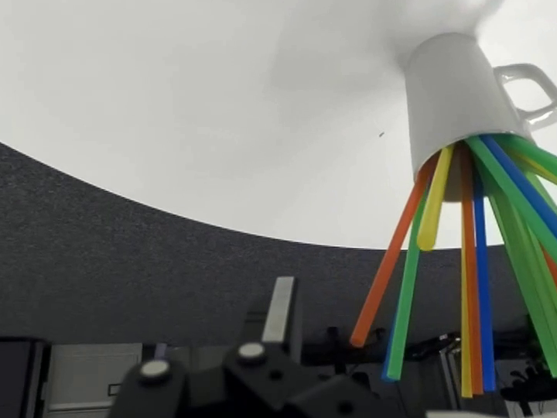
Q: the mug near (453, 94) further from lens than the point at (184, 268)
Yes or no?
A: no
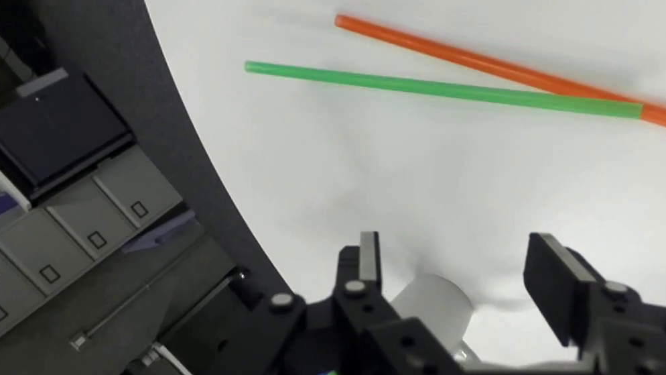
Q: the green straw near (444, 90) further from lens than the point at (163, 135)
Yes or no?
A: no
